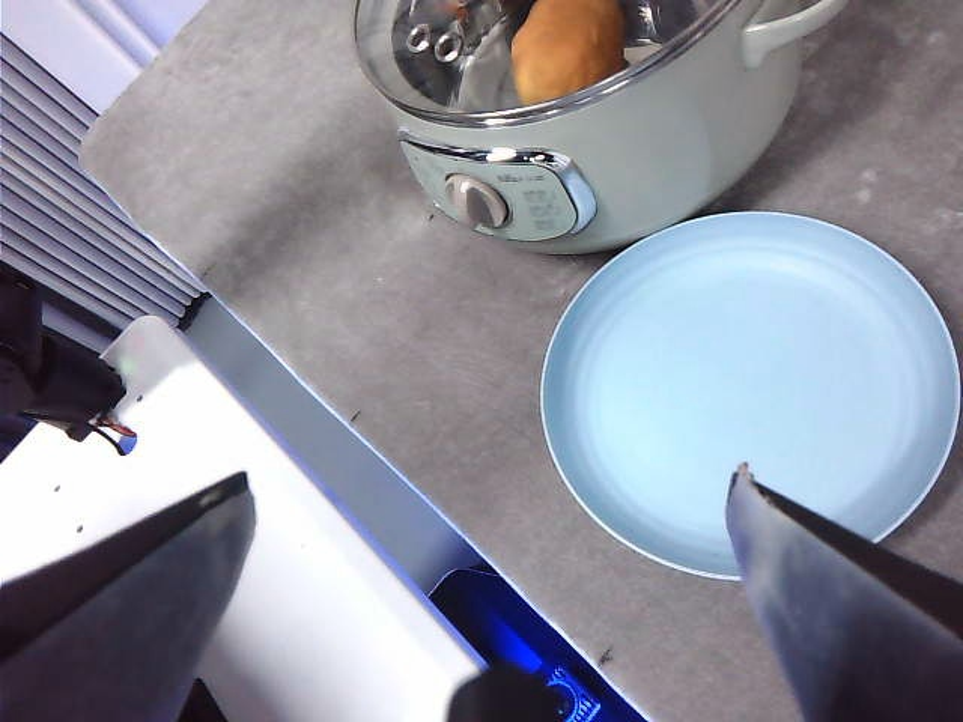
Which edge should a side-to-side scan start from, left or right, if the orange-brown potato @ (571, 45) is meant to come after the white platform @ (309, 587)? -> Left.
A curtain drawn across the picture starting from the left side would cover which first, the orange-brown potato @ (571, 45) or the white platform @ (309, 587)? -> The white platform.
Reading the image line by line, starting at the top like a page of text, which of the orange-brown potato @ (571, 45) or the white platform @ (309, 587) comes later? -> The white platform.
